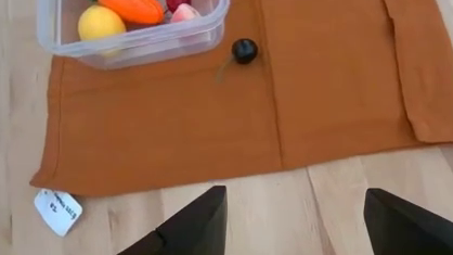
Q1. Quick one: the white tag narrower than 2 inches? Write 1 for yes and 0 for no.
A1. 1

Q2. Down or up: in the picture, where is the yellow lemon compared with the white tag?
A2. up

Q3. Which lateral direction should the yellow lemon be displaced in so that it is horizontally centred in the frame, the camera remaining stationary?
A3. right

